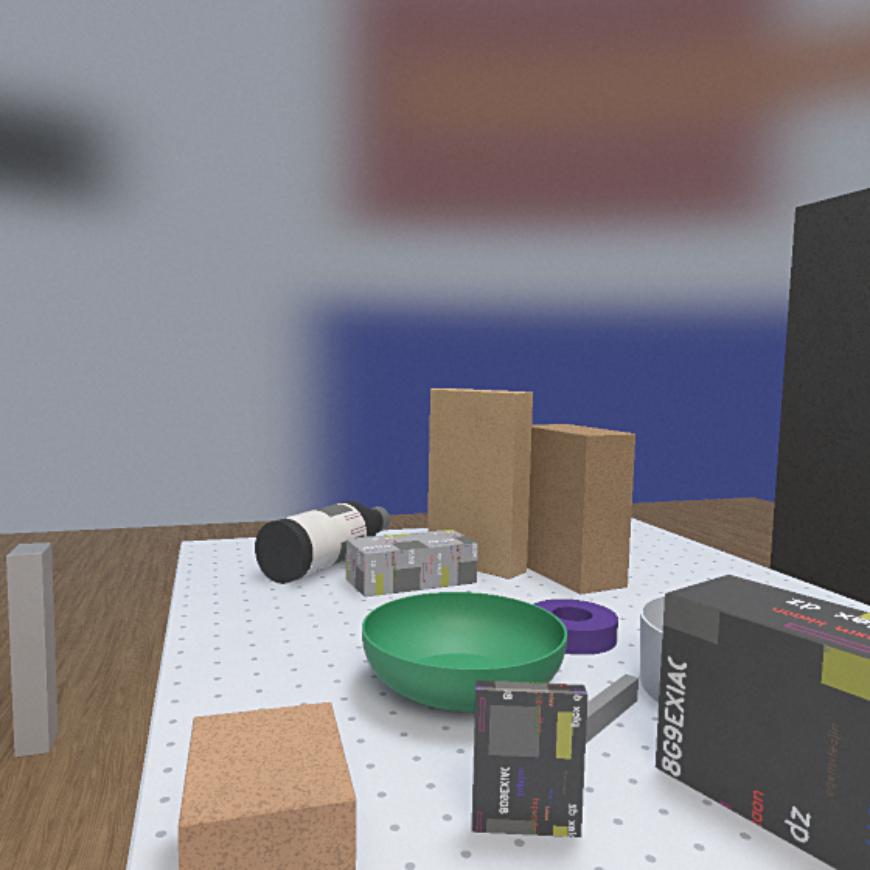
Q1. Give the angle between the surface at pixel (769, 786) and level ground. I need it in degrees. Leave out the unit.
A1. 90

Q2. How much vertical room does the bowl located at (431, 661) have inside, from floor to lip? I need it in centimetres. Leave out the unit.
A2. 3.8

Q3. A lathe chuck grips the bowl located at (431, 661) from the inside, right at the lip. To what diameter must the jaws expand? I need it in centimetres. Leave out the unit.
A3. 13.3

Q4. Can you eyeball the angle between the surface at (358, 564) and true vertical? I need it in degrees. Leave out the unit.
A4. 0

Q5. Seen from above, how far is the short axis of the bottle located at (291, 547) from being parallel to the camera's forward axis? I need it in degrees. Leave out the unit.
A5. 61

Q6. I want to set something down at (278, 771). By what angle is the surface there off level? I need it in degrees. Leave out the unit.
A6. 0

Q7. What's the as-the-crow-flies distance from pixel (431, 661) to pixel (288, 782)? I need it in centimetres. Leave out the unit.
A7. 23.6

